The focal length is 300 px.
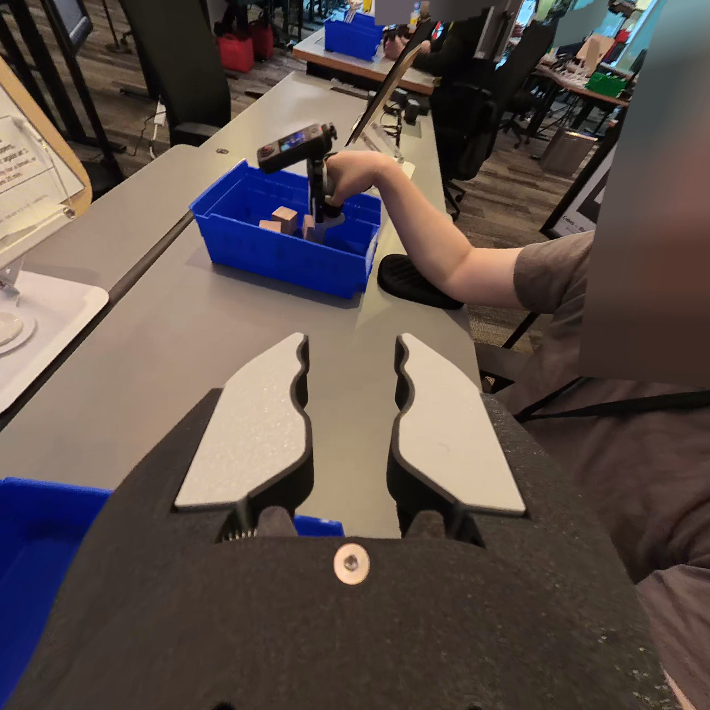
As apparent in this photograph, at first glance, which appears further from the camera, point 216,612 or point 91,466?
point 91,466

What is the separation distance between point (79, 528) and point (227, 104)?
1.792 m

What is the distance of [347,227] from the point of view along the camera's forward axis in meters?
0.640

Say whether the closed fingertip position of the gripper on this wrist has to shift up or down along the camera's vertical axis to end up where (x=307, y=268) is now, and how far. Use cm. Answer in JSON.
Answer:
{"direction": "up", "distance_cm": 13.8}

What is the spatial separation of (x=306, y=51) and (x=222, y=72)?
47.5cm

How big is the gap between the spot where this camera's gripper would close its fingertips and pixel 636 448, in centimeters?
35.6

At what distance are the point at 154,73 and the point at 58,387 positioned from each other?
1289 millimetres

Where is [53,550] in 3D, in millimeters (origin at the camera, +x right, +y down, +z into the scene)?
(-271, 176, 268)

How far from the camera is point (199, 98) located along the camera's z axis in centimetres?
121.9

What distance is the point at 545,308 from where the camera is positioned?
461 mm

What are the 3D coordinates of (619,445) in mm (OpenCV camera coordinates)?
(291, 99, 327)

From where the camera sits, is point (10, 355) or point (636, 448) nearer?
point (636, 448)

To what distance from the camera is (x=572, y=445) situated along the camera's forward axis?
0.378m

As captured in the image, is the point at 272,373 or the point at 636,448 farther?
the point at 636,448

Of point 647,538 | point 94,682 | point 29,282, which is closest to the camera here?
point 94,682

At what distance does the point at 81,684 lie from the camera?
0.038 m

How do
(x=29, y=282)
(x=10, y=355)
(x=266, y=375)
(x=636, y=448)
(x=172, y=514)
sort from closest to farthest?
(x=172, y=514)
(x=266, y=375)
(x=636, y=448)
(x=10, y=355)
(x=29, y=282)

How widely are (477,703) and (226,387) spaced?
86 mm

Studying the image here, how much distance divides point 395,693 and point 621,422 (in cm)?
41.4

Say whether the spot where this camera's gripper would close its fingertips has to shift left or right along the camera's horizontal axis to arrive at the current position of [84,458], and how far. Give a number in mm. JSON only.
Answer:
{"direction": "left", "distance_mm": 287}

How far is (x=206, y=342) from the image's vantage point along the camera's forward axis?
17.07 inches

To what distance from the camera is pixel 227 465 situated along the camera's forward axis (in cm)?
6.9

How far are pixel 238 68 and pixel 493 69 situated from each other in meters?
3.523

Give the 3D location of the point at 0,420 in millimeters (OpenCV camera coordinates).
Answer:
(-386, 71, 324)

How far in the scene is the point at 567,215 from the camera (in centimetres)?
78.7

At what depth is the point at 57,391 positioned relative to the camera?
352mm

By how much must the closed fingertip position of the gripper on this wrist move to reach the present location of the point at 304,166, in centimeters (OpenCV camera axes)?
(-15.5, -56.9, 77.0)
